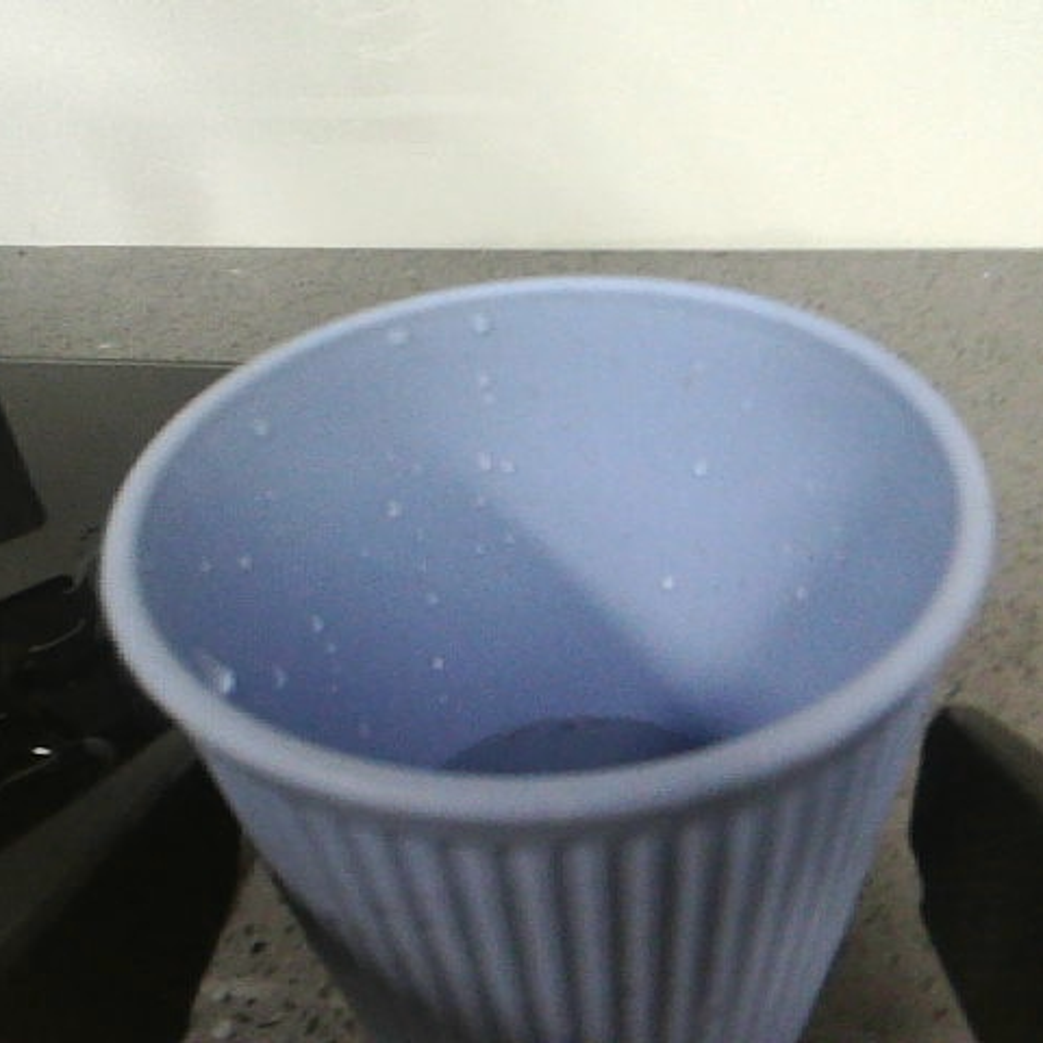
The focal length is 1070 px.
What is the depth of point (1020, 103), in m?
0.35
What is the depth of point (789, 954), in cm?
8.9
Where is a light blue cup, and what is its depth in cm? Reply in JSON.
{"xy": [631, 544], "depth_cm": 13.2}
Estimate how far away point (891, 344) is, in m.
0.34
